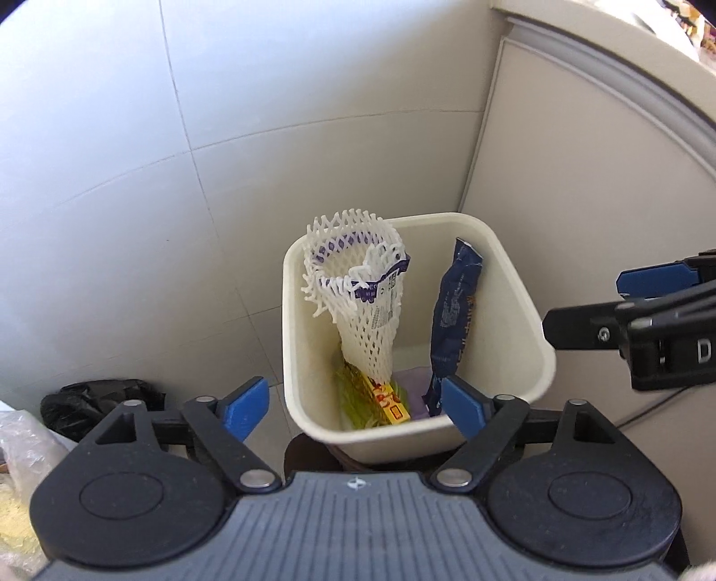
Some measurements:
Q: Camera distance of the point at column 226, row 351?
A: Roughly 45.9 centimeters.
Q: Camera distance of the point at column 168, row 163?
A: Roughly 22.7 centimeters.
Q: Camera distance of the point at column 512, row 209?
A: Roughly 32.5 centimeters.
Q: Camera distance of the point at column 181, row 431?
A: Roughly 7.5 centimeters.
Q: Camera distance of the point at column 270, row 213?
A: Roughly 31.3 centimeters.
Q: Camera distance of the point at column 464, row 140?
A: Roughly 33.0 centimeters.
